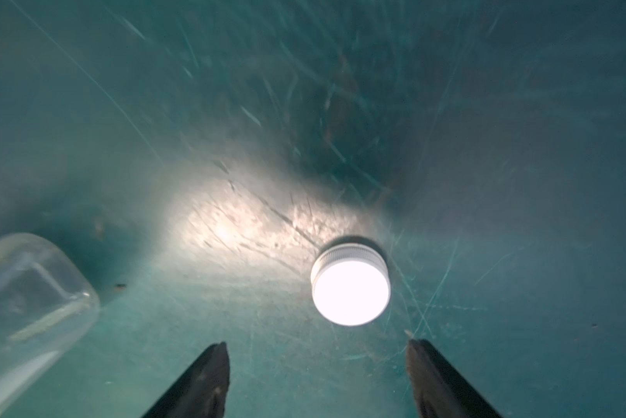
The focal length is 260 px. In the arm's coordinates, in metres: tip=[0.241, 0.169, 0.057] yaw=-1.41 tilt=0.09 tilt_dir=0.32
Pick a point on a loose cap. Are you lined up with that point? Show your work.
Loose cap: pixel (350, 291)
Going straight down, the gripper lands at: (316, 288)
Offset right in the image ≈ 0.017 m
Offset up in the image ≈ -0.001 m
Image right, in the arm's axes = (cos(yaw), sin(yaw)) = (cos(-1.41), sin(-1.41)) = (0.160, -0.987)
Image up, in the arm's axes = (-sin(yaw), cos(yaw)) = (0.987, 0.160)
Move = offset right × image right + offset up × image up = 0.017 × (0.160, -0.987) + (-0.001) × (0.987, 0.160) = (0.002, -0.017) m
New position = tip + move = (0.241, 0.169) + (0.002, -0.017) = (0.243, 0.152) m
Length of the move = √(0.002² + (-0.017)²) = 0.017 m
Lined up (within 0.02 m)? 0.017 < 0.02, so yes
